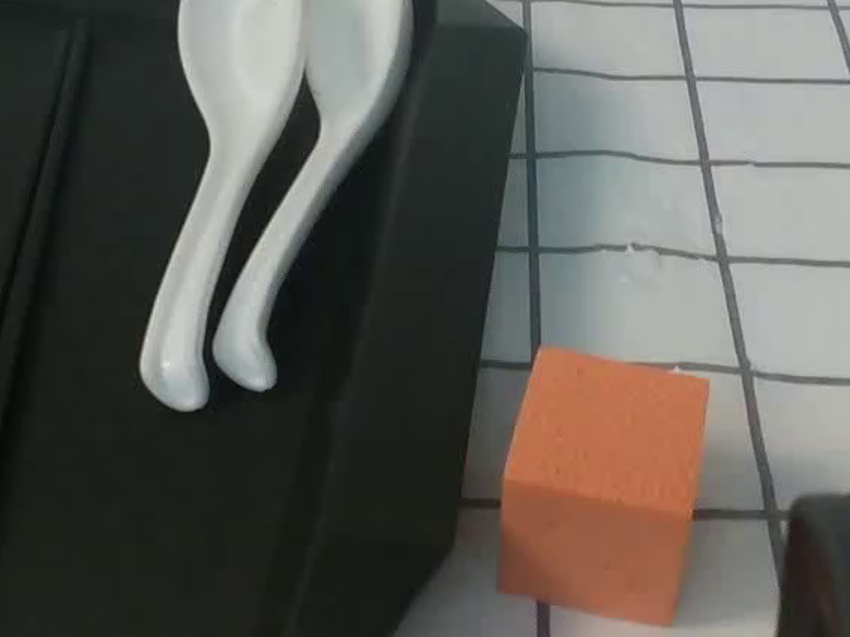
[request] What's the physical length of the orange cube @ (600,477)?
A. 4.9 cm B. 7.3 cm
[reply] A
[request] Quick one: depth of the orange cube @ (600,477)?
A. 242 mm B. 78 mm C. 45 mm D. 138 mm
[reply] A
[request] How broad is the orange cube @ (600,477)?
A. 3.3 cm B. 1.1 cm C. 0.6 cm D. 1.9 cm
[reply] A
